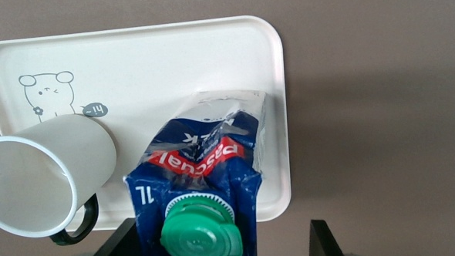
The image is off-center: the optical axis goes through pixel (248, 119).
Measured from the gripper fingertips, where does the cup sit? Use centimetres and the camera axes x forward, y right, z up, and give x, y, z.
(13.0, -19.5, -2.2)
